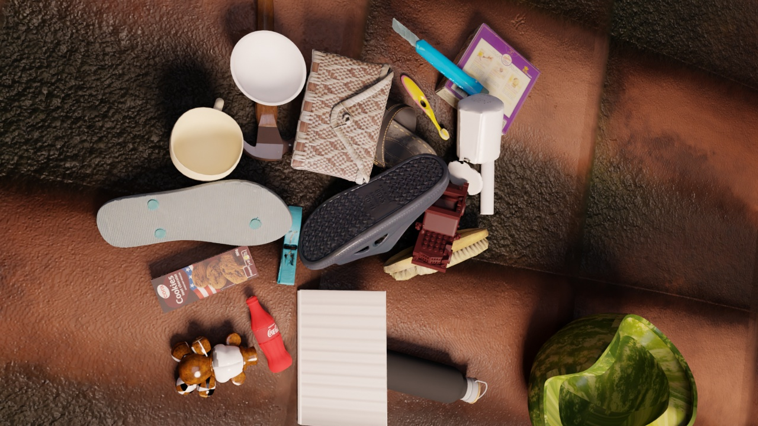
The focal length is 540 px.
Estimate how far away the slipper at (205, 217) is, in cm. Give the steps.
Edge pixels: (96, 216), (291, 213)
Physical size across the line of sight ≈ 28.1 cm
Apparent size = √((291 - 96)² + (216 - 213)²) = 195 px
Depth = focal length × physical size / apparent size = 540 × 28.1 / 195 = 77.8 cm
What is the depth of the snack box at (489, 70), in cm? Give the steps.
Edge pixels: (496, 33), (450, 106)
Physical size across the line of sight ≈ 15.3 cm
Apparent size = √((496 - 450)² + (106 - 33)²) = 86 px
Depth = focal length × physical size / apparent size = 540 × 15.3 / 86 = 96.1 cm
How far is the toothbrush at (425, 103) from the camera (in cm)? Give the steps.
Edge pixels: (402, 75), (449, 138)
Physical size across the line of sight ≈ 13.7 cm
Apparent size = √((449 - 402)² + (138 - 75)²) = 79 px
Depth = focal length × physical size / apparent size = 540 × 13.7 / 79 = 93.6 cm
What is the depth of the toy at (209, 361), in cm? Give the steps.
Edge pixels: (172, 357), (257, 357)
Physical size across the line of sight ≈ 12.4 cm
Apparent size = 257 - 172 = 85 px
Depth = focal length × physical size / apparent size = 540 × 12.4 / 85 = 78.8 cm
